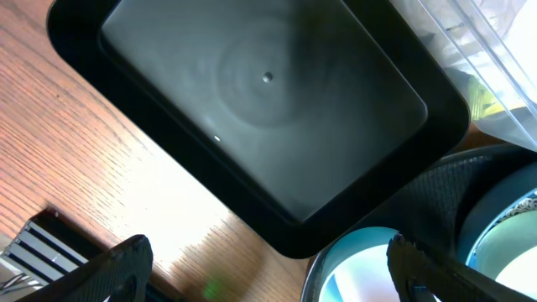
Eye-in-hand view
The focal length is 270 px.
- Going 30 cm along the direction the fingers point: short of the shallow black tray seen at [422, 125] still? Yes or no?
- No.
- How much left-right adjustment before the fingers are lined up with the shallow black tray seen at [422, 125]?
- Approximately 0.135 m to the right.
